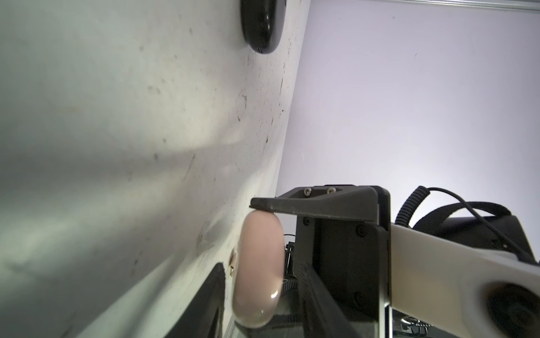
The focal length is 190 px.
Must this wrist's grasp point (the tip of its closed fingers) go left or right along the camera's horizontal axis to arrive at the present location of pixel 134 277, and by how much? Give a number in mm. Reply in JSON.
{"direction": "left", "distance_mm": 45}

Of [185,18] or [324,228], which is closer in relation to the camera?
[185,18]

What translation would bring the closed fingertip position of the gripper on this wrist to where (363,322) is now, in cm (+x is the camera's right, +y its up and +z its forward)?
(5.8, -3.4, 1.6)

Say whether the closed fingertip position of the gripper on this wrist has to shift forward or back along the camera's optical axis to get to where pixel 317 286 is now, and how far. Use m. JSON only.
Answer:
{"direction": "back", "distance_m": 0.018}

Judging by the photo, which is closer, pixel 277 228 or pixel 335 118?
pixel 277 228

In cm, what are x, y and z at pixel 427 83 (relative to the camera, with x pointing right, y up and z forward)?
(55.5, 26.3, 64.5)

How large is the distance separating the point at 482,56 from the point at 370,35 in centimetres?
34.6

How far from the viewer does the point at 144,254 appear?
6.9cm

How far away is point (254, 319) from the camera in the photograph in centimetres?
7.7

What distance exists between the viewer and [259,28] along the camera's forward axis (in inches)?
4.38

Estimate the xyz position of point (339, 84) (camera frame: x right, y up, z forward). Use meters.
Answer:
(0.273, 0.280, 0.697)

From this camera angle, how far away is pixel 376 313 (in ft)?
0.38

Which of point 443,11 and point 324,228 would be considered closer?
point 324,228

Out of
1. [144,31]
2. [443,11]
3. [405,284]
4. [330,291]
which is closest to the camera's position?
[144,31]

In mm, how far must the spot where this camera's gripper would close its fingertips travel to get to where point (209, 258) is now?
61

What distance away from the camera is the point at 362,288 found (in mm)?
124

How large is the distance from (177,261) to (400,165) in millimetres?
813

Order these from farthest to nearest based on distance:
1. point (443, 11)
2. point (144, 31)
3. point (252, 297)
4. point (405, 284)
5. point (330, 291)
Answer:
1. point (443, 11)
2. point (330, 291)
3. point (405, 284)
4. point (252, 297)
5. point (144, 31)

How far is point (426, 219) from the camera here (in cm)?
16.9

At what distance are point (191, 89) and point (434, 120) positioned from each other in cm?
85.6

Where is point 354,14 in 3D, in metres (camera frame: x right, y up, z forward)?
(0.309, 0.489, 0.655)

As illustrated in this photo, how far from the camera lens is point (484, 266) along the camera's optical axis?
0.08 meters

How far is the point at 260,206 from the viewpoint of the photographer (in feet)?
0.33

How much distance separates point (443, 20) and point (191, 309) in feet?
3.10

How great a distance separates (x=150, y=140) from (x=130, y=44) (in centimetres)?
2.5

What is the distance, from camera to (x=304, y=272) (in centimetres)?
8.7

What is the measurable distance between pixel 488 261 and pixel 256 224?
0.10m
